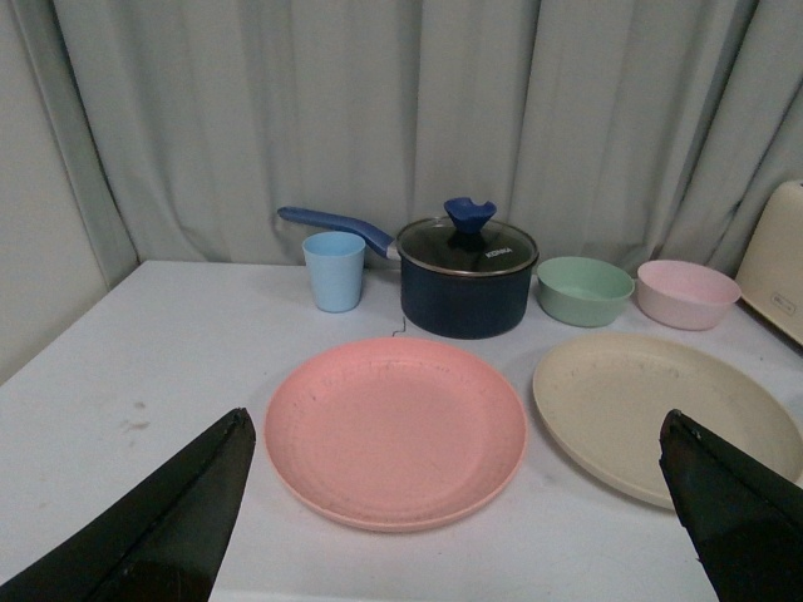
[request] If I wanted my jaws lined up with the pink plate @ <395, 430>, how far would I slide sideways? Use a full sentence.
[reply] The left/right displacement of the pink plate @ <395, 430> relative to the tool tip is 0.5 inches left.
